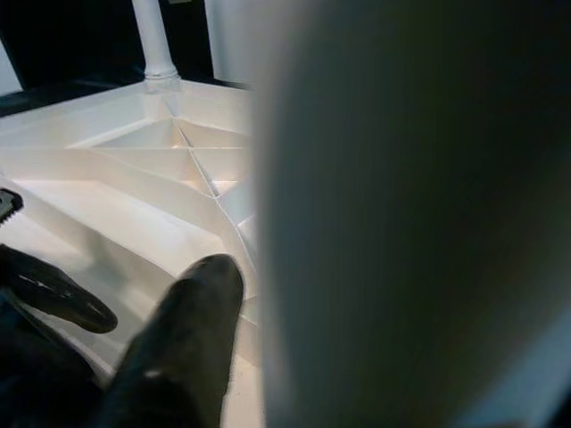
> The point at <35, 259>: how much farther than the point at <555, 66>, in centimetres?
2.9 centimetres
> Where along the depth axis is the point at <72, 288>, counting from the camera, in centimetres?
19.6 centimetres
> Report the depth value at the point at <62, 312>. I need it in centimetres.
20.1 centimetres
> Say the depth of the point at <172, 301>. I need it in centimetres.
7.3 centimetres
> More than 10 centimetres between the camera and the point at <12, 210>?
yes
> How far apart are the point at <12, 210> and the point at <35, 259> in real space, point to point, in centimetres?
3.6 centimetres
